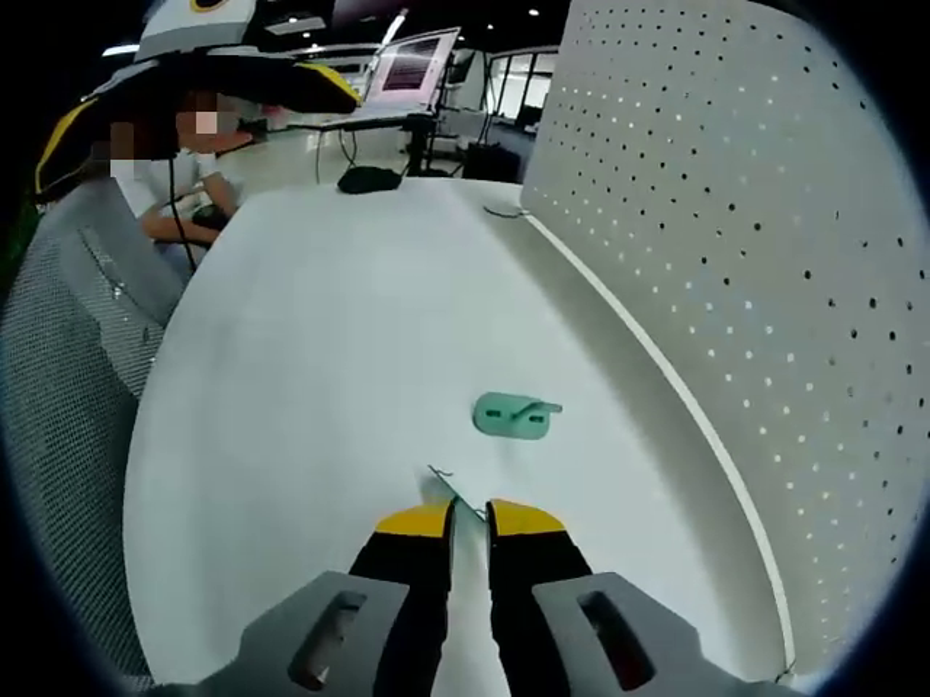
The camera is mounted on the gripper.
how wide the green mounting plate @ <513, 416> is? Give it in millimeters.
25 millimeters
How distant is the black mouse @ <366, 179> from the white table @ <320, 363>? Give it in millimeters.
344 millimeters
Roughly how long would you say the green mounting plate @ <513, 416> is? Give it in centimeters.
4.6 centimeters
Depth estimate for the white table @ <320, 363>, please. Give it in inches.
7.1 inches
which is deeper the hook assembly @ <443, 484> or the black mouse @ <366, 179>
the black mouse
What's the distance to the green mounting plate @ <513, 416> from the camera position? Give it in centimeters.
17.2 centimeters
